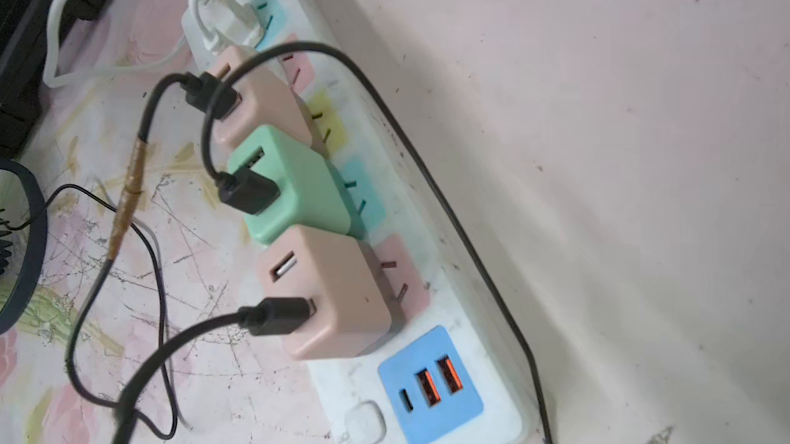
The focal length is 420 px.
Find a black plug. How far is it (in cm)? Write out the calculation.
Pixel: (274, 320)
Opposite edges: (241, 317), (310, 315)
Apparent size = sqrt((310 - 241)^2 + (317 - 315)^2) = 69 px
True size: about 2.0 cm
Depth = focal length * true size / apparent size = 420 * 2.0 / 69 = 12.2 cm
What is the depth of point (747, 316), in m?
0.145
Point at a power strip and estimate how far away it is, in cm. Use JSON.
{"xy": [452, 413], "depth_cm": 15.4}
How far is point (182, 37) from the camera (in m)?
0.311
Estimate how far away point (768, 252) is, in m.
0.145
